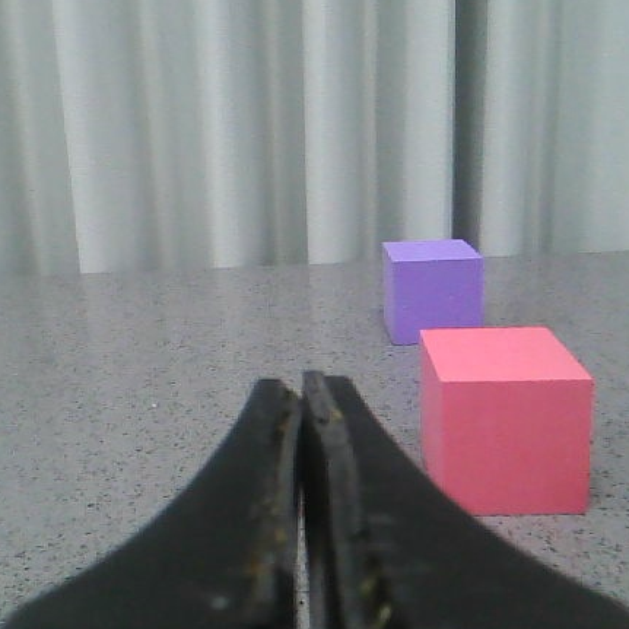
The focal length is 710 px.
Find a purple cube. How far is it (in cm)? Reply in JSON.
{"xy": [432, 279], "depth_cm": 48.2}
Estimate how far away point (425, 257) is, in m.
0.48
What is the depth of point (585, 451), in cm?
29.3
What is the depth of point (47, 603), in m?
0.06
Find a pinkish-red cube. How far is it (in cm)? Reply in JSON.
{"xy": [507, 396], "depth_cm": 28.7}
